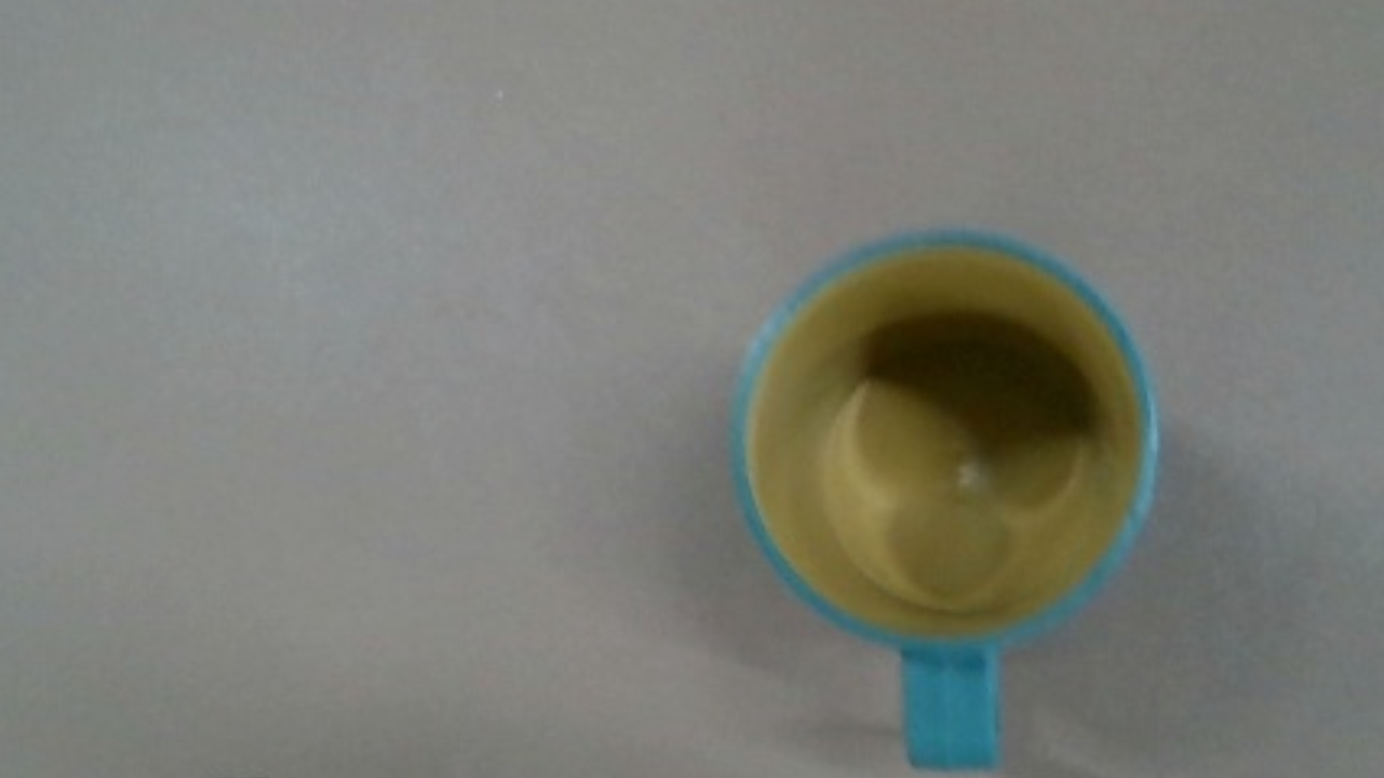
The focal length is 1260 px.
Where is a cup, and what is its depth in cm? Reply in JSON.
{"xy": [951, 442], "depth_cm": 32.8}
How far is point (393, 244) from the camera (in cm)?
39.1
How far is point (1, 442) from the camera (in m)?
0.414
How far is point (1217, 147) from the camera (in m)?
0.337
